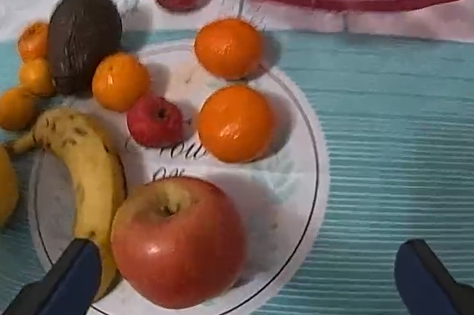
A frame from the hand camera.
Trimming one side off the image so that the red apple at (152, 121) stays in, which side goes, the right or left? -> right
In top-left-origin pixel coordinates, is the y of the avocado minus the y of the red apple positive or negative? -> negative
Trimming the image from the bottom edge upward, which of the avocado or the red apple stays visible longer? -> the avocado
